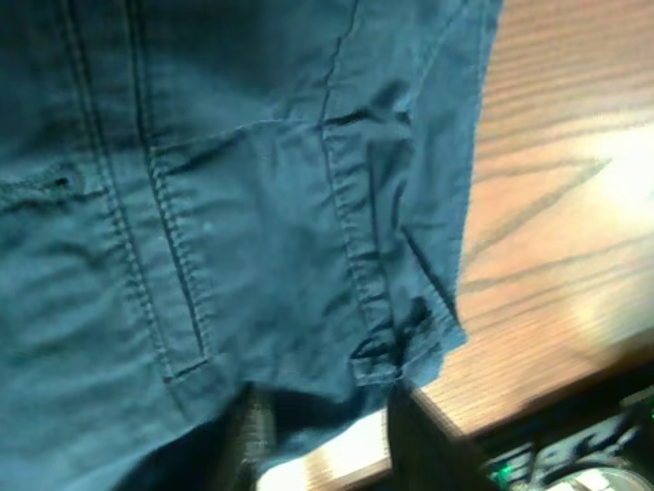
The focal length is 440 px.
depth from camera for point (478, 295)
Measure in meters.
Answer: About 0.250 m.
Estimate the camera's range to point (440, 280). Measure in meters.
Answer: About 0.211 m.
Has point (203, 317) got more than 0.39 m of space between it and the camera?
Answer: No.
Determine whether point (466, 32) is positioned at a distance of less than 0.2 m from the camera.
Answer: Yes.
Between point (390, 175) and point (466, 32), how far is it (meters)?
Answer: About 0.056 m.
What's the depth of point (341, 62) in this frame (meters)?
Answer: About 0.143 m.
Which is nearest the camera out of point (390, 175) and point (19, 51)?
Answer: Point (19, 51).
